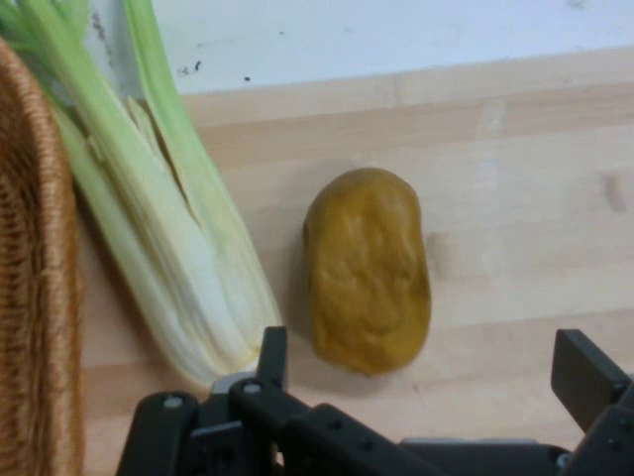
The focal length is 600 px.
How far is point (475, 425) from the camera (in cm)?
28.4
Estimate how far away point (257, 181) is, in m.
0.32
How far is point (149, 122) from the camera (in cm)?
30.4
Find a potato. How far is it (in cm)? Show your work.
Position in the image: (367, 271)
Opposite edges: (357, 168), (376, 374)
Size in pixels = √((376 - 357)² + (374 - 168)²) = 207 px
Real size ≈ 9.3 cm
Distance from the camera = focal length × real size / size in pixels = 600 × 9.3 / 207 = 27.0 cm
